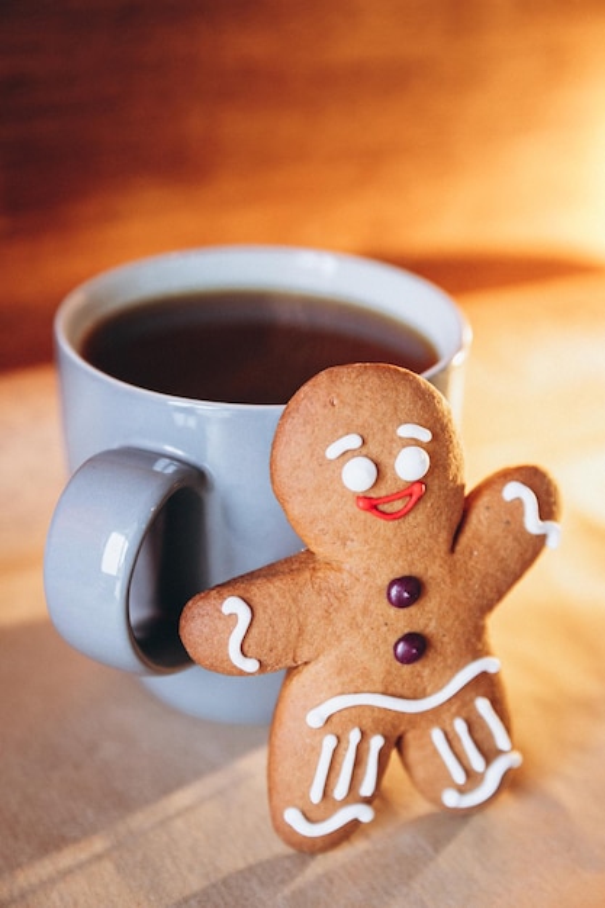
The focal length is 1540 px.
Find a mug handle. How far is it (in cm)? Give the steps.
Position in the image: (125, 559)
Opposite edges: (116, 666), (134, 448)
Span in pixels = sqrt((134 - 116)**2 + (666 - 448)**2) = 219 px
True span ~ 4.3 cm
Distance = focal length * true span / span in pixels = 1540 * 4.3 / 219 = 30.2 cm
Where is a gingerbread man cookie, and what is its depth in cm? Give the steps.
Position in the image: (377, 604)
Opposite edges: (343, 839), (399, 369)
Span in pixels = sqrt((399 - 343)**2 + (839 - 369)**2) = 473 px
True span ~ 9.2 cm
Distance = focal length * true span / span in pixels = 1540 * 9.2 / 473 = 30.0 cm
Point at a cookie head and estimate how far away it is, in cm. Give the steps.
Position in the image: (367, 461)
Opposite edges: (311, 380), (433, 546)
Span in pixels = sqrt((433 - 311)**2 + (546 - 380)**2) = 206 px
True span ~ 3.8 cm
Distance = focal length * true span / span in pixels = 1540 * 3.8 / 206 = 28.4 cm
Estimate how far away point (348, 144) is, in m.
0.48
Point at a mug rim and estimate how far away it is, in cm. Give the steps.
Position in the image: (266, 276)
Opposite edges: (63, 299), (449, 296)
Span in pixels = sqrt((449 - 63)**2 + (299 - 296)**2) = 386 px
True span ~ 9.6 cm
Distance = focal length * true span / span in pixels = 1540 * 9.6 / 386 = 38.3 cm
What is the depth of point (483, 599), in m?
0.31
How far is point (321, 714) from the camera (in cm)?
29.8
